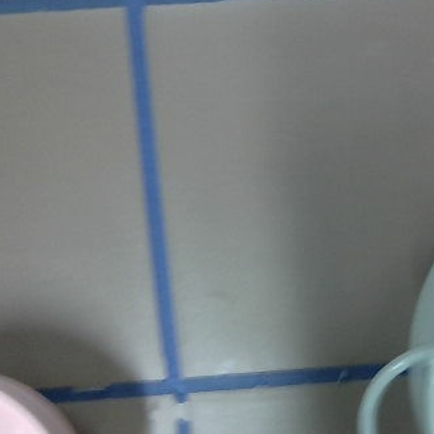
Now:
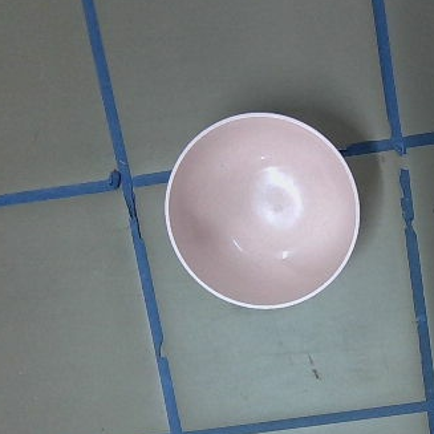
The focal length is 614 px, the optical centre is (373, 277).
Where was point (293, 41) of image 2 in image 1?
[41, 245]
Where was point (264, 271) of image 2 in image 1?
out of view
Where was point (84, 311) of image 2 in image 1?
out of view
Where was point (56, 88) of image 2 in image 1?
out of view
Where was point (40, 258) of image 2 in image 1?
out of view
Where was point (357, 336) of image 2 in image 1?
out of view
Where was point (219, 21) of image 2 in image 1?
out of view
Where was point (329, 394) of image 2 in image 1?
out of view
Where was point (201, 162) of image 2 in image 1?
out of view
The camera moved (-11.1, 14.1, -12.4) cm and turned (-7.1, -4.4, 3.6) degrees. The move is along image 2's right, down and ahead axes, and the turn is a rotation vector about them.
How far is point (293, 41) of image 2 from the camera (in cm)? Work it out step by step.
Match in image 1: (41, 245)
Lens distortion: small
With the camera's turn undone = (41, 245) rotated by (7.1, 4.4, -3.6) degrees = (92, 190)
Parallax in x = 92 − 293 = -201 px
Pixels from centre = 92 − 373 = -281 px
Depth = (focal length × move right − pixels from centre × move ahead) / parallax = (614 × (-11.1) − (-281) × (-12.4)) / (-201) = (-6815.4 − 3484.4) / (-201) = -10299.8 / (-201) = 51.2 cm
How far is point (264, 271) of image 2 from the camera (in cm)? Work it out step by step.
Match in image 1: out of view, so can't triangulate
Depth by eye ≈ 52.1 cm
